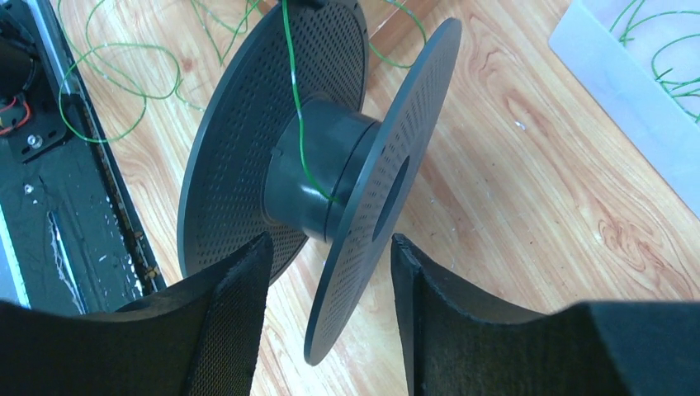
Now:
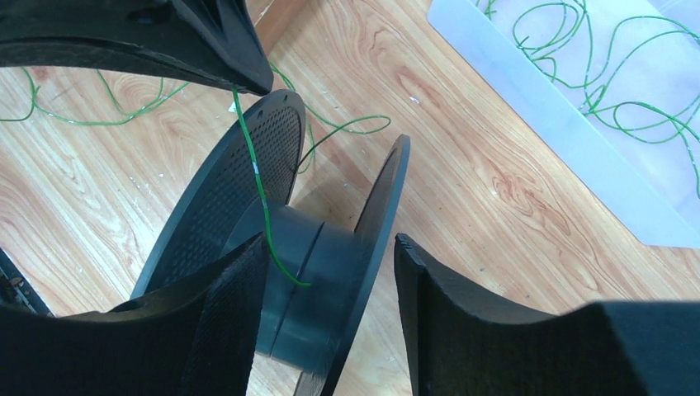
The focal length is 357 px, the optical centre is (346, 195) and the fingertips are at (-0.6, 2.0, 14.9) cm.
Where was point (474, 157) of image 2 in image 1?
[580, 195]
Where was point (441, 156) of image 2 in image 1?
[540, 187]
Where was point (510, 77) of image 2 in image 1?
[640, 112]
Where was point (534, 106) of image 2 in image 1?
[667, 147]
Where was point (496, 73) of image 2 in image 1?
[622, 107]
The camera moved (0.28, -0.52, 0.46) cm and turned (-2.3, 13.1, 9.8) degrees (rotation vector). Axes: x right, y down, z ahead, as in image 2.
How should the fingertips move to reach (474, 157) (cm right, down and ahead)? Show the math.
Match in image 1: (580, 195)
Lens distortion: small
With the camera's turn undone = (580, 195) rotated by (2.3, -13.1, -9.8) degrees = (474, 152)
Disparity in y = 152 - 157 = -5 px, too small to triangulate
Depth: about 31.5 cm
Right of the camera = (x - centre x) * depth / focal length = (474 - 346) * 31.5 / 357 = 11.3 cm
Down from the camera = (y - centre y) * depth / focal length = (157 - 195) * 31.5 / 357 = -3.4 cm
Offset = (right, down, depth) - fingertips = (11.3, -3.4, 31.5) - (-0.6, 2.0, 14.9) = (11.9, -5.4, 16.6) cm
Between the fingers? no
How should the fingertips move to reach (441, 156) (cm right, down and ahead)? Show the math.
Match in image 1: (540, 187)
Lens distortion: small
With the camera's turn undone = (540, 187) rotated by (2.3, -13.1, -9.8) degrees = (440, 150)
Disparity in y = 150 - 156 = -6 px, too small to triangulate
Depth: about 31.4 cm
Right of the camera = (x - centre x) * depth / focal length = (441 - 346) * 31.4 / 357 = 8.4 cm
Down from the camera = (y - centre y) * depth / focal length = (156 - 195) * 31.4 / 357 = -3.4 cm
Offset = (right, down, depth) - fingertips = (8.4, -3.4, 31.4) - (-0.6, 2.0, 14.9) = (9.0, -5.4, 16.5) cm
Between the fingers? no
